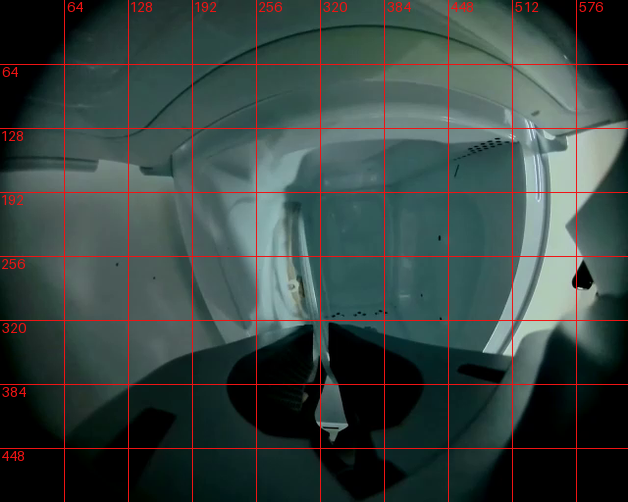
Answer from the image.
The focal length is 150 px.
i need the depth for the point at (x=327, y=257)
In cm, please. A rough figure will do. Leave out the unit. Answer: 25
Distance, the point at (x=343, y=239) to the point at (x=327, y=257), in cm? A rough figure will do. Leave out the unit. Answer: 4
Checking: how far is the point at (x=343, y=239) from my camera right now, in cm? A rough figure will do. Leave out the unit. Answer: 25
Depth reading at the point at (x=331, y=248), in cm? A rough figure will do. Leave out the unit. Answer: 25
